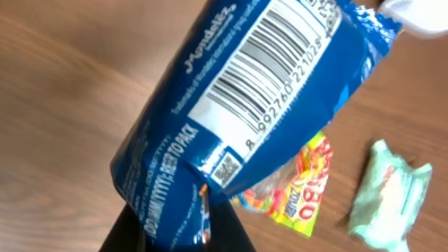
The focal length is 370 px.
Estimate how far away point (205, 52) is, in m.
0.073
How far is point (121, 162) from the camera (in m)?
0.083
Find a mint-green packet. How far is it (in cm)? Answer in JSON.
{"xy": [392, 193], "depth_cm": 42.7}
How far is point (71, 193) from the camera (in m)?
0.409
